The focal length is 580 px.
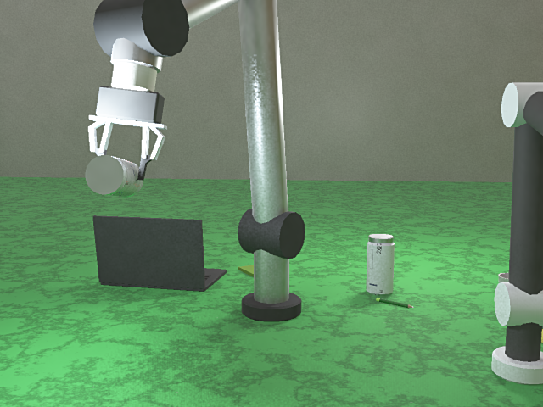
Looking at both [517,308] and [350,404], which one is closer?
[350,404]

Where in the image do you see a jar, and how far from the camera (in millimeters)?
(380, 264), 1513 millimeters

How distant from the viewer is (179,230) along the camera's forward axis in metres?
1.53

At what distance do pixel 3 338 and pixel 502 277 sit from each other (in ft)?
3.63

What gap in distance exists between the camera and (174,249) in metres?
1.55

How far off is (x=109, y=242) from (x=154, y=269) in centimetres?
14.6

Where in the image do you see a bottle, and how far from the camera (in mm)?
(113, 176), 910 mm

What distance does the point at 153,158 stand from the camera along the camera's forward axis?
0.97 metres

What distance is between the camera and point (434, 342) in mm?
1201

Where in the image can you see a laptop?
(152, 253)

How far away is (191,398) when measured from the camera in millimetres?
950

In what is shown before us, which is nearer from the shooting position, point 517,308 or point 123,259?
point 517,308

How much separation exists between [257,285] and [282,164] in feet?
0.95

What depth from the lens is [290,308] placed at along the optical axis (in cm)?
132.9

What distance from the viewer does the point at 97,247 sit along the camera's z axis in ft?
5.23

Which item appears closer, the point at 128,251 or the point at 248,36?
the point at 248,36

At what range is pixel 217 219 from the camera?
109.52 inches

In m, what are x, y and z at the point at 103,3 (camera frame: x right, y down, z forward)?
(-0.283, -0.336, 0.980)

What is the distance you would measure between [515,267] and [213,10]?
2.345ft

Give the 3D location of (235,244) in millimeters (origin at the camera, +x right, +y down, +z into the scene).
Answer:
(-135, 154, 2184)
